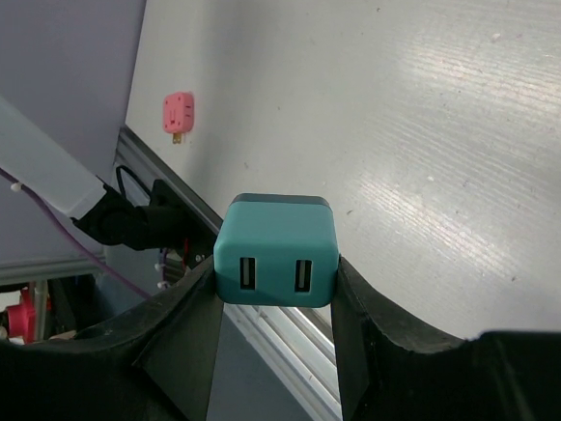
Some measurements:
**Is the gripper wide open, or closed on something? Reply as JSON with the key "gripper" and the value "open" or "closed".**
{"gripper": "closed"}

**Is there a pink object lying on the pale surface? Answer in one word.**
Yes

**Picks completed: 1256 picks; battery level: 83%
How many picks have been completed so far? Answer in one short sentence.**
1256 picks have been completed.

**how far away is point [532, 268] from the camera in this shot
Give it in centimeters.**
About 24.5 centimetres.

**Depth to the teal USB charger plug at [276, 249], please. Give it in centimeters.**
About 12.1 centimetres.

**What's the straight distance from the teal USB charger plug at [276, 249] over to point [295, 375], in centimeters?**
About 33.3 centimetres.

**Does point [524, 117] appear deeper in the image than point [264, 102]?**
No.

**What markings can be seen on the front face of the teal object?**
Two dark upright slots

